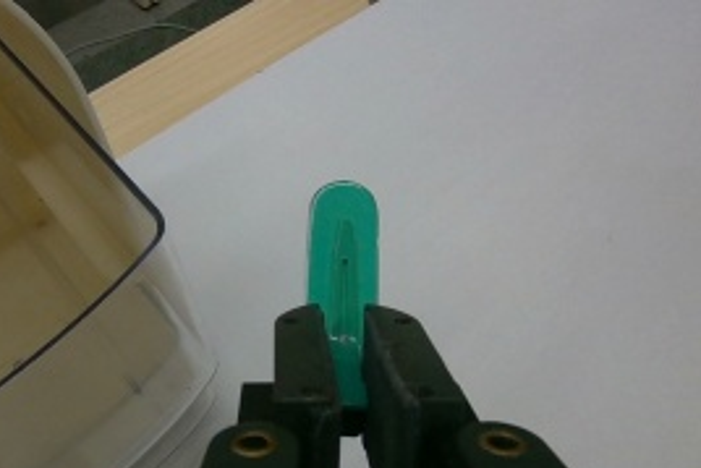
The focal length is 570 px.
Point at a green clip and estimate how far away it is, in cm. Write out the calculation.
Position in the image: (343, 283)
Opposite edges: (309, 294), (377, 294)
Size in the image = 377 - 309 = 68 px
Real size ~ 1.6 cm
Distance from the camera = focal length * real size / size in the image = 570 * 1.6 / 68 = 13.4 cm
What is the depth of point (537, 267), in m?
0.29
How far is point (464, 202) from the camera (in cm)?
31.6
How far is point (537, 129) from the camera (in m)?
0.34
